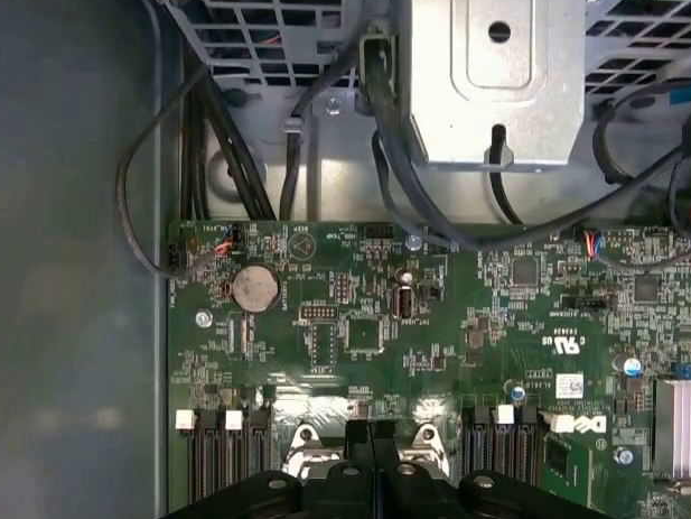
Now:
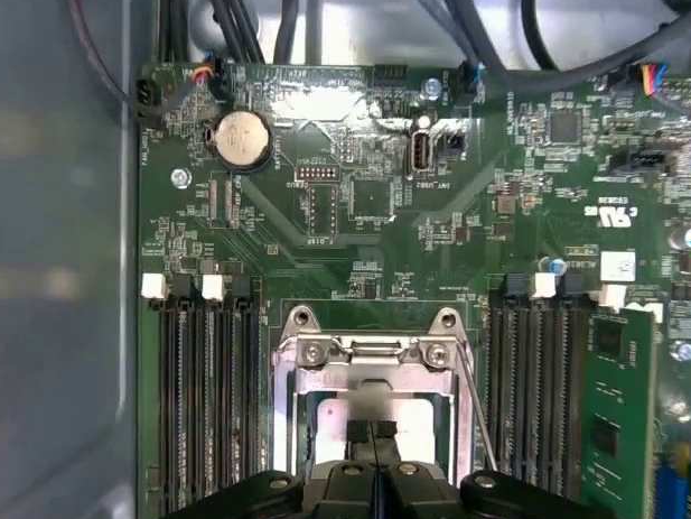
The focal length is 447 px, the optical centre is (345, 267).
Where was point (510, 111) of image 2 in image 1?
[479, 258]
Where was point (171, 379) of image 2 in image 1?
[197, 487]
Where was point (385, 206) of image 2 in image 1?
[375, 340]
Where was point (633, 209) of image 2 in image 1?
[582, 338]
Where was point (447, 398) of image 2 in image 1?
hidden
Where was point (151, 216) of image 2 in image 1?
[179, 350]
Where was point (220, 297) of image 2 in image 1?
[239, 427]
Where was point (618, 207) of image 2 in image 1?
[570, 337]
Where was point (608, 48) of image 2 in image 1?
[562, 198]
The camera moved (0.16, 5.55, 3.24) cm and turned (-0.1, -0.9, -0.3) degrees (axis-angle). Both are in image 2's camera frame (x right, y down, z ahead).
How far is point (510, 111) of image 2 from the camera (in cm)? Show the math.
In image 1: (479, 258)
Lens distortion: small
Corrected for the turn = (479, 258) rotated by (0.1, 0.9, 0.3) degrees = (487, 258)
Disparity in y = 258 - 111 = 147 px
Pixels from centre = 258 - 267 = -9 px
Depth = (focal length * move down - pixels from centre * move ahead) / disparity = (447 * 5.55 - (-9) * 3.24) / 147 = (2480.85 - (-29.16)) / 147 = 2510.01 / 147 = 17.1 cm
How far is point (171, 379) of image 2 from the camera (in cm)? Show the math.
In image 1: (197, 487)
Lens distortion: small
Corrected for the turn = (197, 487) rotated by (0.1, 0.9, 0.3) degrees = (204, 484)
Disparity in y = 484 - 379 = 105 px
Pixels from centre = 484 - 267 = 217 px
Depth = (focal length * move down - pixels from centre * move ahead) / disparity = (447 * 5.55 - 217 * 3.24) / 105 = (2480.85 - 703.08) / 105 = 1777.77 / 105 = 16.9 cm
